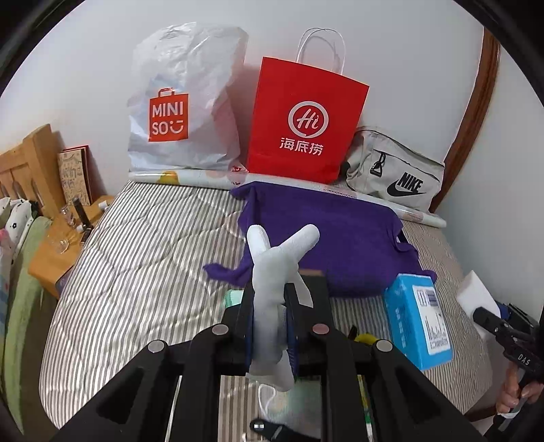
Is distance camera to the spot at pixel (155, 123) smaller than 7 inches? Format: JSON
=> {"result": false}
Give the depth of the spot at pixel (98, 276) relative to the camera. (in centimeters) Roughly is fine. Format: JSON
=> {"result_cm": 24}
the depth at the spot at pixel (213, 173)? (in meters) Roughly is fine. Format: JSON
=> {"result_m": 0.40}
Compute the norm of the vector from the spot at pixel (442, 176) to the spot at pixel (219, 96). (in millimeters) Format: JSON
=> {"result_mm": 652}
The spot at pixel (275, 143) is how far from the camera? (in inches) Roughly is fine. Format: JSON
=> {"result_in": 17}
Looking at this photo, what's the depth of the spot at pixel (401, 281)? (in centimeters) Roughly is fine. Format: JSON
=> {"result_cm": 27}
